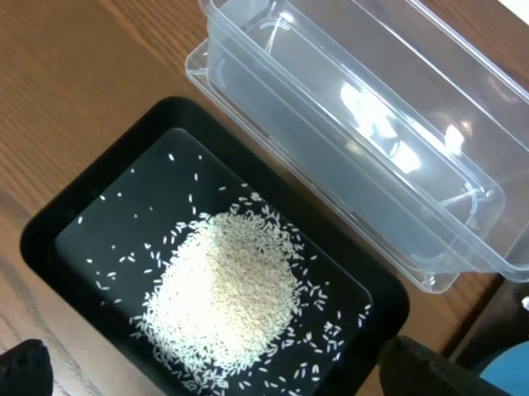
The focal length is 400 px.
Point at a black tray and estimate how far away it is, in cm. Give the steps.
Location: (146, 169)
Edges: (141, 368), (298, 196)
Size in pixels = sqrt((298 - 141)^2 + (368 - 196)^2) = 233 px
Physical size: about 19.9 cm
Distance = focal length * physical size / size in pixels = 400 * 19.9 / 233 = 34.2 cm
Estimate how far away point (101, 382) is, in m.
0.31
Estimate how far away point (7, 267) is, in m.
0.33
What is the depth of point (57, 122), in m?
0.36
